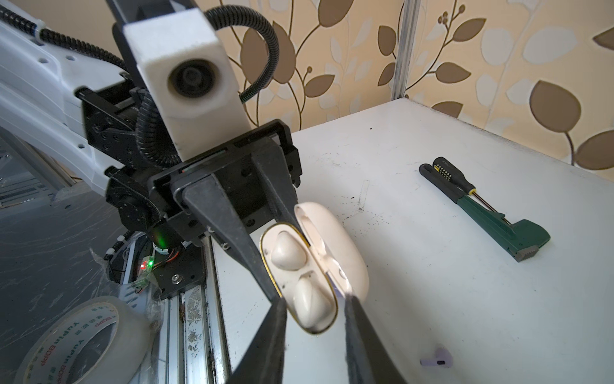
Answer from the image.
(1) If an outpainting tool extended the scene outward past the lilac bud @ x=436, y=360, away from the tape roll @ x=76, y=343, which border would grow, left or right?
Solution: right
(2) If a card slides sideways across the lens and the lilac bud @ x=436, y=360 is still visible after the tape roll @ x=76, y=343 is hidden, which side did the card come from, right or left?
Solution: left
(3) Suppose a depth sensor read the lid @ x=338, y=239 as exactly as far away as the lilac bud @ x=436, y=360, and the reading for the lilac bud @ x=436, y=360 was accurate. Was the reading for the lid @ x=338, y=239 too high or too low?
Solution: too high
